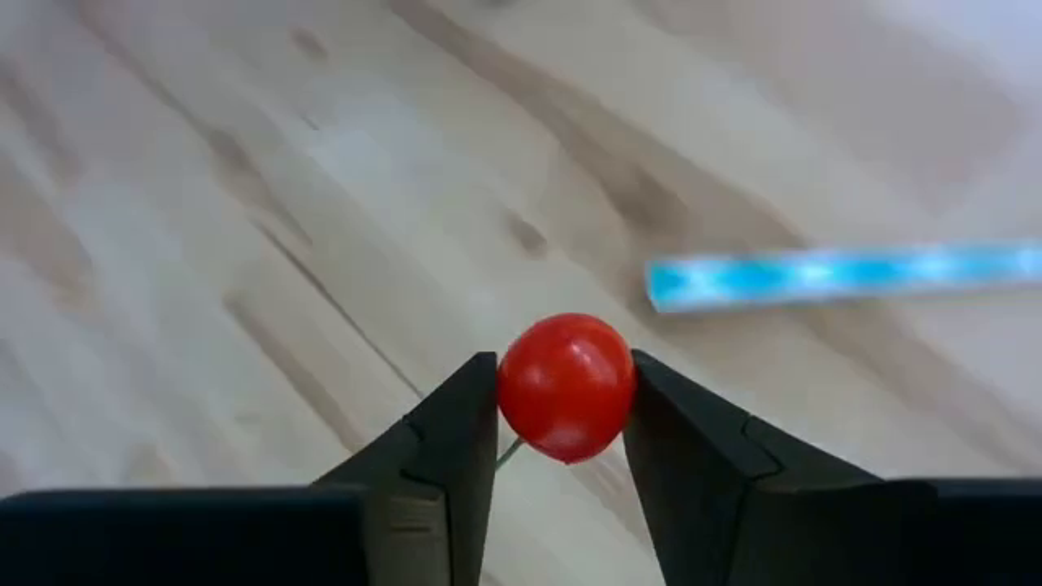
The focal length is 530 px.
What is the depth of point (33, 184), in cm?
31.0
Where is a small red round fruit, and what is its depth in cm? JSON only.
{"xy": [567, 388], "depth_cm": 8.6}
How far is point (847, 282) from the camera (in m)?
0.171
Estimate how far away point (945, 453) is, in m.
0.168
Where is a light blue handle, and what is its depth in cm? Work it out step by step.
Pixel: (847, 272)
Edge pixels: (841, 249), (845, 296)
Size in the image = √((845 − 841)² + (296 − 249)²) = 47 px
True size ≈ 1.6 cm
Distance from the camera = focal length × true size / size in the image = 530 × 1.6 / 47 = 18.0 cm
